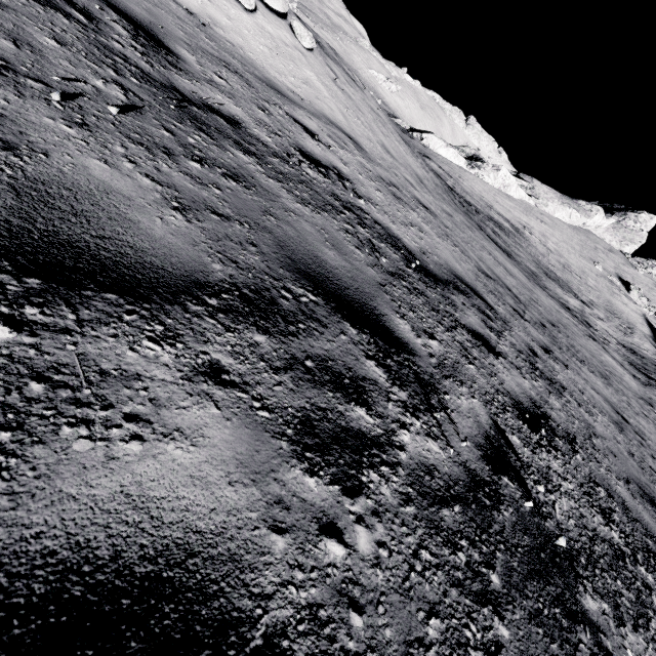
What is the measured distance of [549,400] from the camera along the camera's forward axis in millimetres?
4359

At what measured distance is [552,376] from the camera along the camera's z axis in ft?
18.0

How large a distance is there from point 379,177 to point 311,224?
4015mm

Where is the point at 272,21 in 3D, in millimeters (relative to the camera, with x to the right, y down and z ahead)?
(-1277, -7016, 7496)

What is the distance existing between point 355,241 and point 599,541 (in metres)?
3.30

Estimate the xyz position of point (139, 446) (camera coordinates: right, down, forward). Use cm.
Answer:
(-54, 34, 95)

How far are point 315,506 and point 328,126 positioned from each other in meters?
6.63

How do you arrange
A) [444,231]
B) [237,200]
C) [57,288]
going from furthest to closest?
1. [444,231]
2. [237,200]
3. [57,288]

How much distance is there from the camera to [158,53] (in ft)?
11.2

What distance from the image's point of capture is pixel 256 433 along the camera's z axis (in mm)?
1207

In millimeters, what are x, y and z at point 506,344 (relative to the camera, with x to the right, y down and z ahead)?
(2586, 245, 4742)

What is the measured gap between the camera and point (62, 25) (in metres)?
2.53

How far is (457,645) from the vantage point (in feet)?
3.76

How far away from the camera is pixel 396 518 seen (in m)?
1.37

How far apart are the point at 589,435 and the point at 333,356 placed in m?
4.76

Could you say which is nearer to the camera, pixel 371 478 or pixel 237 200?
pixel 371 478

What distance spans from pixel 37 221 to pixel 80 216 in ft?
0.53

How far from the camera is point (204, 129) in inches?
115

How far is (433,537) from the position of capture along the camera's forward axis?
56.3 inches

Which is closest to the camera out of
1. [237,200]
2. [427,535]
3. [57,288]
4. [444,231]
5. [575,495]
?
[57,288]

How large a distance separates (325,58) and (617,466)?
453 inches

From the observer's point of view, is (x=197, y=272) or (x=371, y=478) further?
(x=197, y=272)

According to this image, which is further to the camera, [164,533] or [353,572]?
[353,572]
